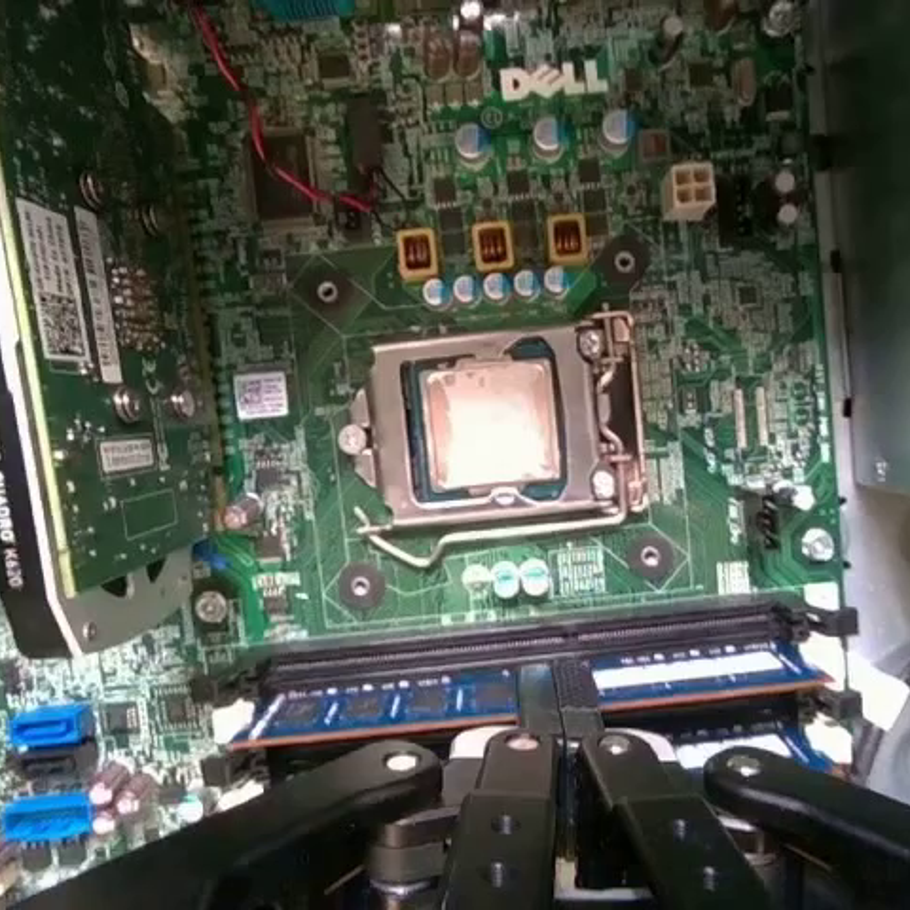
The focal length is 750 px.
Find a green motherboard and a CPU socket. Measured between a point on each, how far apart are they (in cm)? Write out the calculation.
Green motherboard: at (510, 383), depth ≈ 18.6 cm
CPU socket: at (510, 431), depth ≈ 18.7 cm
Gap across the image ≈ 1.2 cm
Depth gap = 18.7 − 18.6 = 0.1 cm
Straight-line distance = √(gap across the image² + depth gap²) = √(1.2² + 0.1²) = 1.2 cm
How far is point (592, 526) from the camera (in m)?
0.190
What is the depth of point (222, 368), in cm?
19.0
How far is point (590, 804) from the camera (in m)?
0.109
